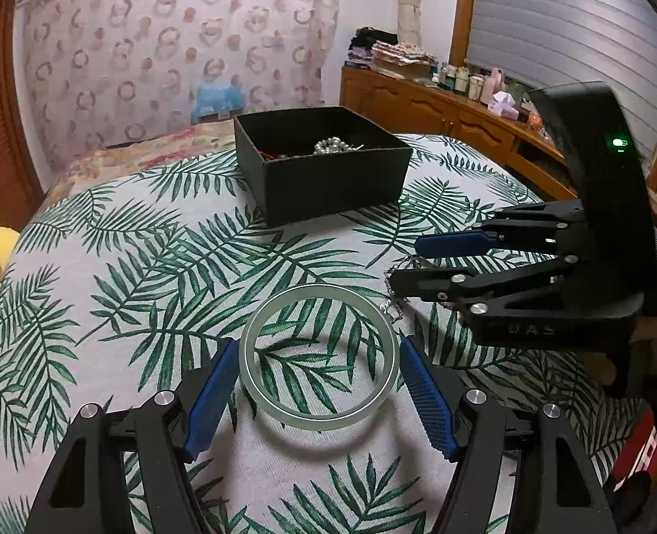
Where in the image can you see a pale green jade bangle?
(318, 418)

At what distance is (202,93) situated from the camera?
5.095 feet

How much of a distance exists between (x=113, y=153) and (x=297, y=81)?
1.416m

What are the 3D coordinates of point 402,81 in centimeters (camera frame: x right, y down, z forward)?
(45.9, -112.2, 140.1)

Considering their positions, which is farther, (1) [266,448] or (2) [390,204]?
(2) [390,204]

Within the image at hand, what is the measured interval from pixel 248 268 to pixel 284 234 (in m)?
0.042

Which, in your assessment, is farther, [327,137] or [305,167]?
[327,137]

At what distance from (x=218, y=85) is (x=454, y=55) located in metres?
1.648

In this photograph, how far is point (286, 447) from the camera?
111 mm

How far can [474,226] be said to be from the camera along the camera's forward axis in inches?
6.79

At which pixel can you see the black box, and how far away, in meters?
(321, 182), 0.203 meters

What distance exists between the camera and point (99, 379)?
0.113 metres

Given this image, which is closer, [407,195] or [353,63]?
[407,195]

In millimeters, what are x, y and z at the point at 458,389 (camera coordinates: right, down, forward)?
(42, 39, 78)

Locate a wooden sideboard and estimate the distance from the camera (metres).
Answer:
[436,108], 1.286 metres

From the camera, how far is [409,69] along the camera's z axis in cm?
138.5

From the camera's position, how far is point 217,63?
4.811 ft

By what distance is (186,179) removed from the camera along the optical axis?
0.260 m

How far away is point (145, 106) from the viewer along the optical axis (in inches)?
54.77

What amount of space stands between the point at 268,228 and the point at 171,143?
3.890 feet
